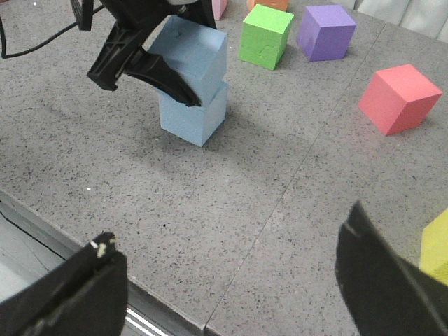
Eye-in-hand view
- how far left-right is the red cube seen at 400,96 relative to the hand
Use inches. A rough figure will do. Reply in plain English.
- The arm's lateral step to align the jaws with the red cube seen at 400,96 is 8 inches right.
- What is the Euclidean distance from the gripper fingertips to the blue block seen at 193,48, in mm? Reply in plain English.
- Measured at the fingertips, my distance to the blue block seen at 193,48 is 258 millimetres.
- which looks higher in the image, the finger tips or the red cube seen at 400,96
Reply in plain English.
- In the image, the red cube seen at 400,96 appears higher than the finger tips.
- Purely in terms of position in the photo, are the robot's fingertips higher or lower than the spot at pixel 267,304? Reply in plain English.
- In the photo, the robot's fingertips appear higher than the spot at pixel 267,304.
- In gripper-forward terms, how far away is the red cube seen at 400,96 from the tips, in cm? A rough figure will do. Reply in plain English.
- Along where the gripper points, the separation between its tips and the red cube seen at 400,96 is 33 centimetres.
